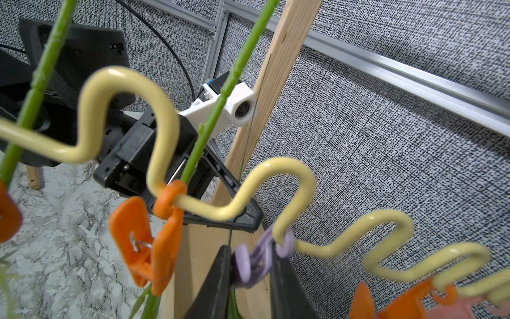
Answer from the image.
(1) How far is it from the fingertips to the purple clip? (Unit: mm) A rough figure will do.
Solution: 10
